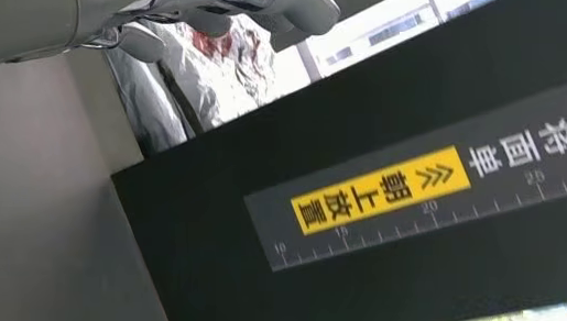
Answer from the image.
Which of the surface at [416, 129] and the surface at [148, 300] is the camera farther from?
Farther: the surface at [148, 300]
checking depth order, the surface at [554, 152] or the surface at [363, 318] nearer the camera?
The surface at [554, 152], I think.
Measure the surface at [112, 211] to the surface at [554, 152], straight line.
Best guess: 25.6 centimetres.
If I'm looking through this camera, how far away is the surface at [112, 211]?
I'd say 31.4 centimetres.
does the surface at [54, 234] exceed 50 centimetres in distance from the camera
Reply YES or NO.
NO
If I drew a straight line from the surface at [148, 300] to the surface at [54, 234], how long would it be?
I get 8.6 centimetres.
